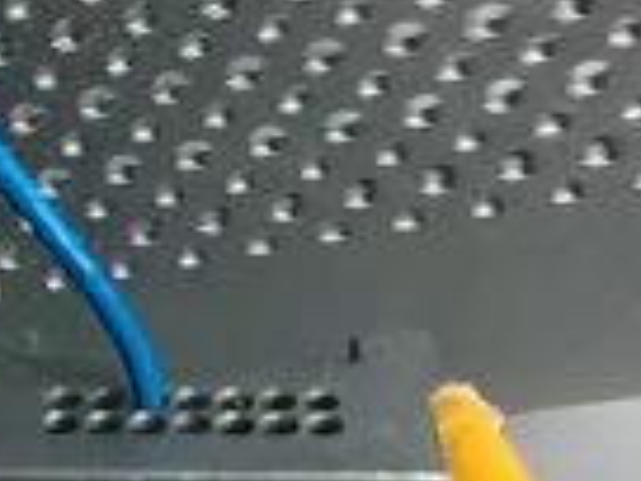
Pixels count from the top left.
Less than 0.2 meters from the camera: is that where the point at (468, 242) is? no
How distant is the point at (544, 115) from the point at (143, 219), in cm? approx. 10.9 centimeters
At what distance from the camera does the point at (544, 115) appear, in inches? approx. 14.0 inches
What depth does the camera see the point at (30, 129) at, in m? approx. 0.367 meters
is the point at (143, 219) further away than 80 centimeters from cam no
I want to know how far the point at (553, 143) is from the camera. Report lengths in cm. approx. 35.9 centimeters
